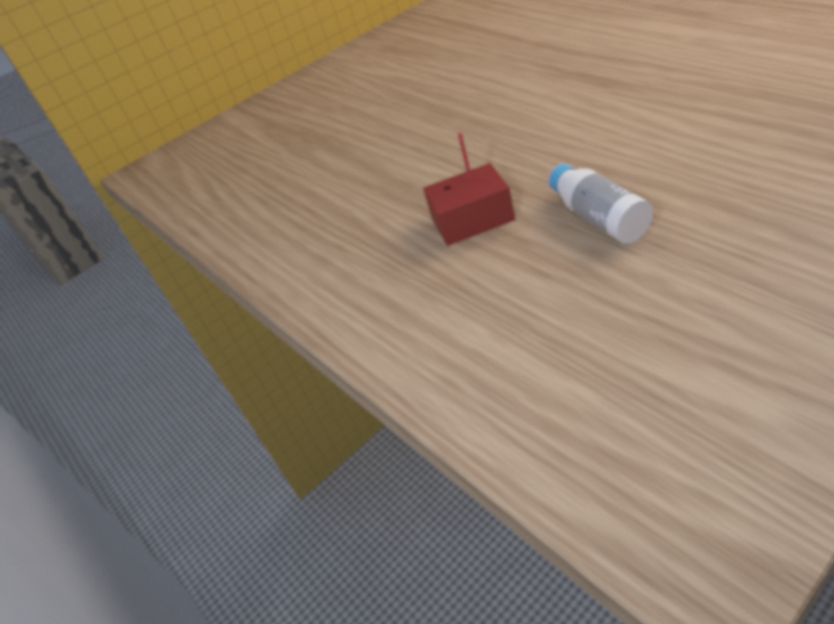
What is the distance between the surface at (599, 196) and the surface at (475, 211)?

Approx. 12.6 cm

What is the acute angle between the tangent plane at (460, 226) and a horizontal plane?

Approx. 90°

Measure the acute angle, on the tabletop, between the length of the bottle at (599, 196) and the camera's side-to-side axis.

Approx. 60°

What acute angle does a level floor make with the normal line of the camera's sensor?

Approx. 43°

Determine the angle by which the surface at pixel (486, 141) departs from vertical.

Approx. 90°

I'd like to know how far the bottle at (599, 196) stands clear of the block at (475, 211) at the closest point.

Approx. 4.5 cm

